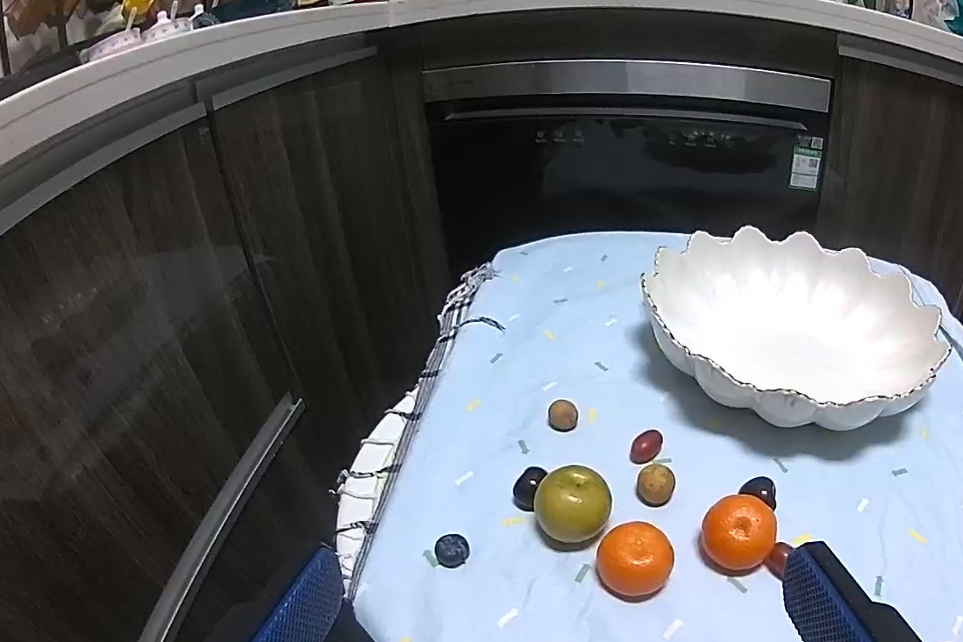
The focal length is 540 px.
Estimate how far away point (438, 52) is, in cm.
63.2
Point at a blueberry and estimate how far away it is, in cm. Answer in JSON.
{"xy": [448, 549], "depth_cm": 32.1}
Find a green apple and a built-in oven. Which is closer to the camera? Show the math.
Green apple: at (570, 498), depth ~ 31.4 cm
Built-in oven: at (541, 149), depth ~ 72.0 cm
Depths: 31.4 < 72.0
Closer to the camera: green apple
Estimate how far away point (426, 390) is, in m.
0.453
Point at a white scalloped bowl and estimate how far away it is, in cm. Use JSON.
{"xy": [789, 331], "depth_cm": 50.0}
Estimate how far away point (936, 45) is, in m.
0.478
